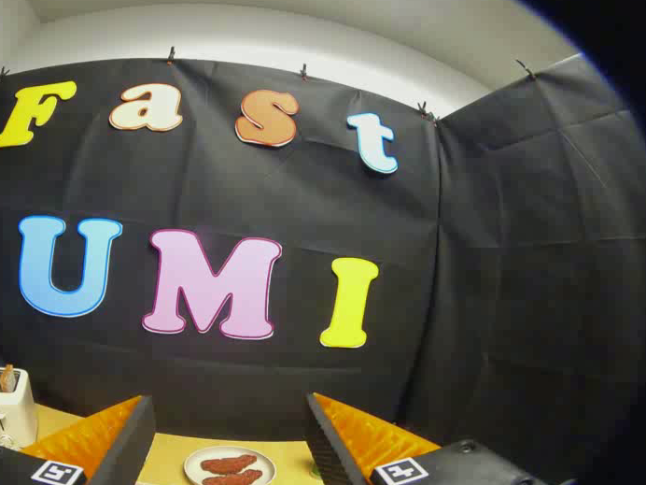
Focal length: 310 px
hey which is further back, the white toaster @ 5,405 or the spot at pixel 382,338 The spot at pixel 382,338.
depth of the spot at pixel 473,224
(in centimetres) 101.9cm.
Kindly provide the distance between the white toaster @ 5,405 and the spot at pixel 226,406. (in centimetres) 57.4cm.
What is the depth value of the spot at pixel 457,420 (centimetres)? 78.9cm.
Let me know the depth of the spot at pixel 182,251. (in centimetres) 71.6cm.
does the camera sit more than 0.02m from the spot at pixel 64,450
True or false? True.
